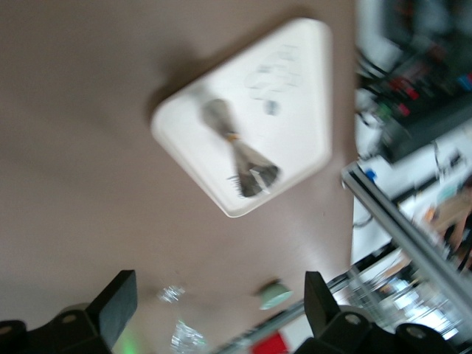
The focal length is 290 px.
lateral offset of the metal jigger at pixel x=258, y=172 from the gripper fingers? right 2.9cm
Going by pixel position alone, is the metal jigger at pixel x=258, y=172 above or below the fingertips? above
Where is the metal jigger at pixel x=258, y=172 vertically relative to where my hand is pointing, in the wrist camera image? up 5.9cm
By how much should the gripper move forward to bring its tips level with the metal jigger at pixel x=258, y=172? about 11.6cm
